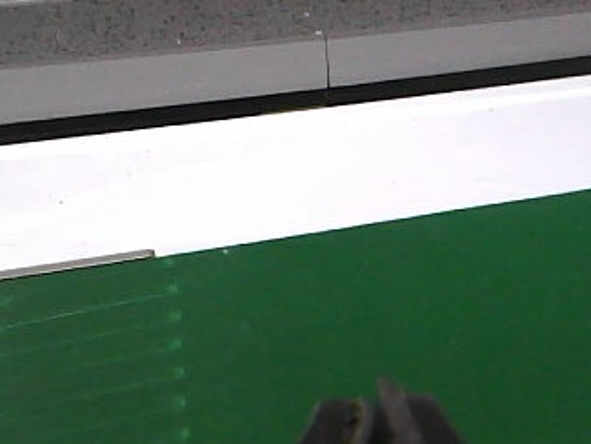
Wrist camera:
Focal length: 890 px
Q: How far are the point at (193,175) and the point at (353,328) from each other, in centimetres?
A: 21.4 centimeters
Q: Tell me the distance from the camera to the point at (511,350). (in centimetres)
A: 35.1 centimeters
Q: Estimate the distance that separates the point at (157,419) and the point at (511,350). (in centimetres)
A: 14.1 centimeters
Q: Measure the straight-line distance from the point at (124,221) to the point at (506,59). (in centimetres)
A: 27.0 centimeters
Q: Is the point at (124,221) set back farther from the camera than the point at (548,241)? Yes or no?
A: yes
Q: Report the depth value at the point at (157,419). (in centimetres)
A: 34.3 centimeters
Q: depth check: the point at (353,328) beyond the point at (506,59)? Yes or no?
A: no
